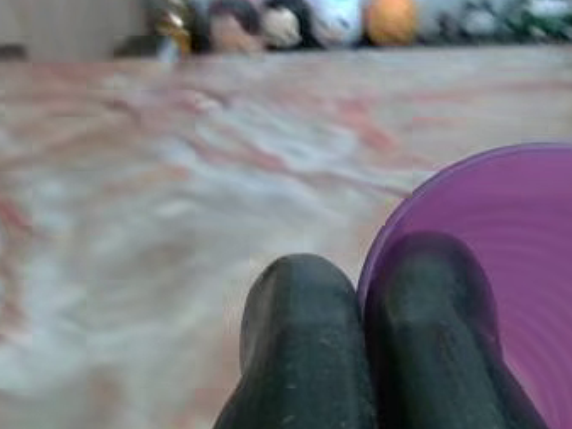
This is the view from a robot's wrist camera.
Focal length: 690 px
**Question:** how much behind the spot at (569, 178) is the spot at (209, 46)
Answer in cm. Use a full sentence.
**Answer:** The offset in depth of the spot at (209, 46) relative to the spot at (569, 178) is 118.7 cm.

**Question:** Of the two, the spot at (58, 424) and the spot at (257, 17), which one is farther back? Use a full sentence.
**Answer:** Of the two, the spot at (58, 424) and the spot at (257, 17), the farther is the spot at (257, 17).

**Question:** When you look at this photo, can you tell me which of the two, the spot at (296, 222) or the spot at (282, 34), is positioned farther away from the camera that took it? Use a full sentence.
**Answer:** Ranking the spot at (296, 222) and the spot at (282, 34) by depth, the farther comes out as the spot at (282, 34).

